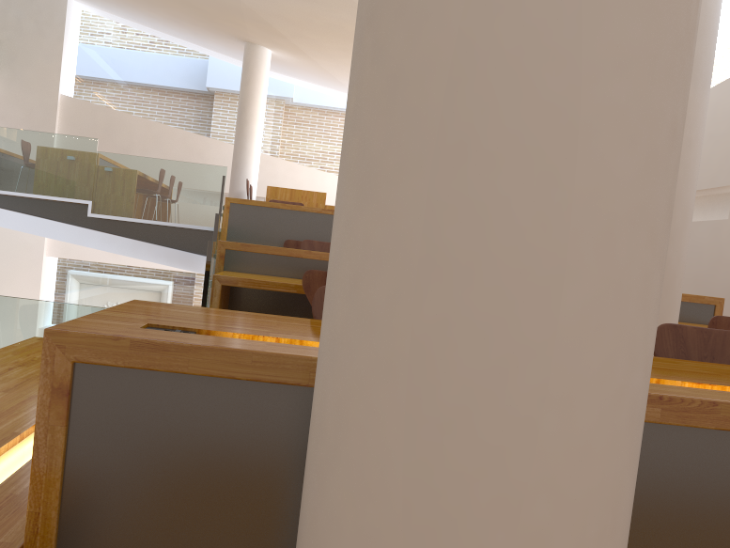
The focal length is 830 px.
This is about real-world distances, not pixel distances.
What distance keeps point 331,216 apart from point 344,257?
22.7ft

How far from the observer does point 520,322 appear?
900 mm

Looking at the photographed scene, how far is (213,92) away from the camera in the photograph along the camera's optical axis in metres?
14.9

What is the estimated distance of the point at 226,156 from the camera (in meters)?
14.7

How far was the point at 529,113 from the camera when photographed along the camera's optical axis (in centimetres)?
90

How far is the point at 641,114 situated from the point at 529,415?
0.35 meters

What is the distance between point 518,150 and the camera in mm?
897

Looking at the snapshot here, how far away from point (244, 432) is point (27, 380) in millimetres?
1750

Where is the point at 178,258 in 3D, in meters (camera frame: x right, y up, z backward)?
(-2.32, 0.19, -10.32)

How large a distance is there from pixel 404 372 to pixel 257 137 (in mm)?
12366

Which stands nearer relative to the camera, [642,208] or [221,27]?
[642,208]

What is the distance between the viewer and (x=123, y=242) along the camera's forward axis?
33.6 ft

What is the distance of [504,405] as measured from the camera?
0.90 m

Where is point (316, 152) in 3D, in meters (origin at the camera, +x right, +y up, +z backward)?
(-0.89, 2.19, -15.11)

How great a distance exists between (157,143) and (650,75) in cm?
1438

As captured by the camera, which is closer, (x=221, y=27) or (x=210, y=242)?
(x=210, y=242)

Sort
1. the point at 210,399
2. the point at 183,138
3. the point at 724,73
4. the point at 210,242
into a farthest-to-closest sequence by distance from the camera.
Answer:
the point at 183,138
the point at 724,73
the point at 210,242
the point at 210,399

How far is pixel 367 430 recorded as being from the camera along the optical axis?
37.6 inches

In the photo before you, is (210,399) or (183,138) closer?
(210,399)

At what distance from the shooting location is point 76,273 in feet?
48.5

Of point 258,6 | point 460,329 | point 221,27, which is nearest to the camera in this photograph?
point 460,329

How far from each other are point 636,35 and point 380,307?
1.32 ft

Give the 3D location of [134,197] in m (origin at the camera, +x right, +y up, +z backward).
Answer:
(-2.85, 0.94, -10.23)
